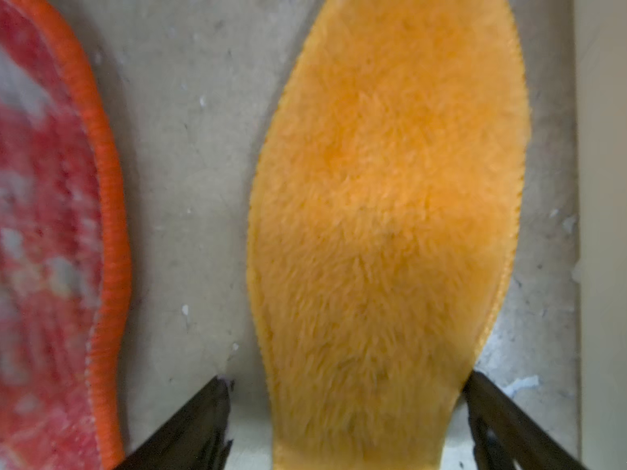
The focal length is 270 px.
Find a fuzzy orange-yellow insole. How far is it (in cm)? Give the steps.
Pixel: (385, 200)
Edges: (249, 228), (513, 252)
Size in pixels = sqrt((513 - 249)^2 + (252 - 228)^2) = 265 px
Real size: about 7.8 cm
Depth = focal length * real size / size in pixels = 270 * 7.8 / 265 = 7.9 cm
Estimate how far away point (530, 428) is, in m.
0.069
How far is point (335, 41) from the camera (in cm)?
7.2
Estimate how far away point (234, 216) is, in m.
0.087
